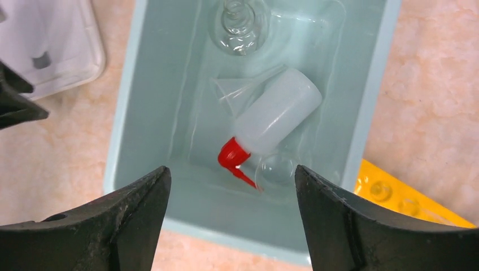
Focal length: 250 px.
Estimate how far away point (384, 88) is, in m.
0.33
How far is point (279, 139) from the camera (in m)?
0.30
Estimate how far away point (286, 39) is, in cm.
33.4
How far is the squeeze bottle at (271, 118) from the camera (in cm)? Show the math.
True span ~ 14.8 cm
Edge pixels: (232, 173), (304, 75)
Span in the image = sqrt((304 - 232)**2 + (173 - 75)**2) = 122 px
Distance = focal length * true span / span in the image = 250 * 14.8 / 122 = 30.3 cm
